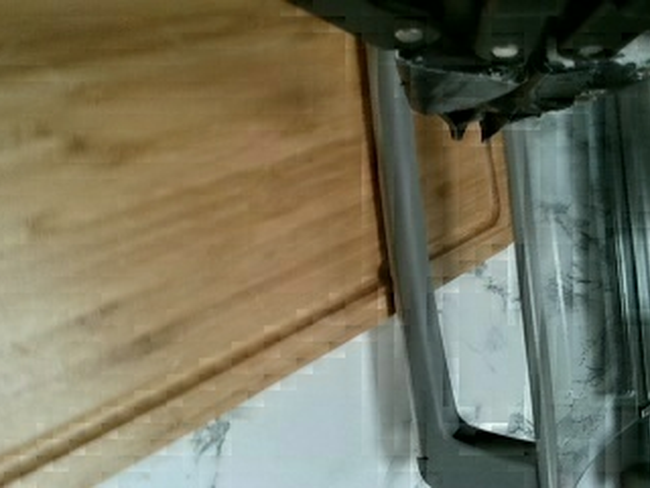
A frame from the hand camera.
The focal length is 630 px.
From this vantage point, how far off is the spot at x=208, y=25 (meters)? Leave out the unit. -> 0.24
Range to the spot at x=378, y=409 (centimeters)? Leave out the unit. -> 30
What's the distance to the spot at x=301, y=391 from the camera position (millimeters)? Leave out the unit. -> 278
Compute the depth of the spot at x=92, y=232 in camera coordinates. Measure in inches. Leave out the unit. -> 8
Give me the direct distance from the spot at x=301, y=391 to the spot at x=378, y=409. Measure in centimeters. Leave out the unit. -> 5
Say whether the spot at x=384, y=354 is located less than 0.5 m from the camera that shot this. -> yep
